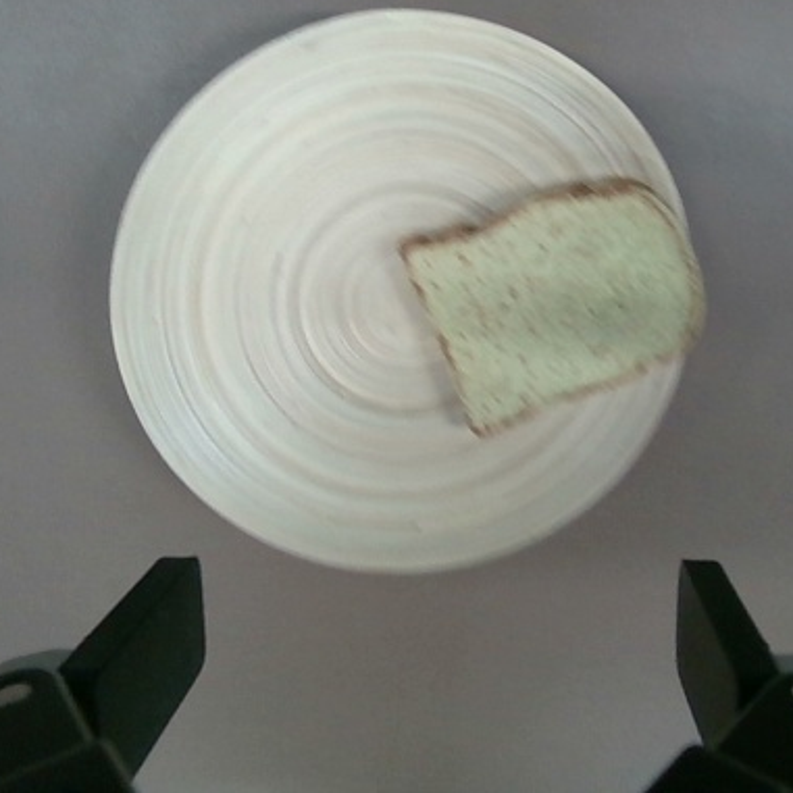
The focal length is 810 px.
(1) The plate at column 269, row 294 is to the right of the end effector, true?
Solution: No
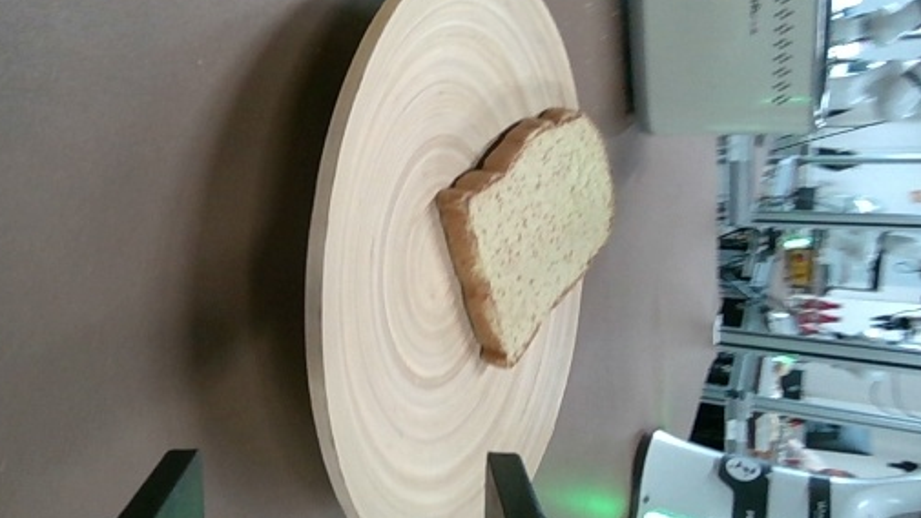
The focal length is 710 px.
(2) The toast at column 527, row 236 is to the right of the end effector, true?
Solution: Yes
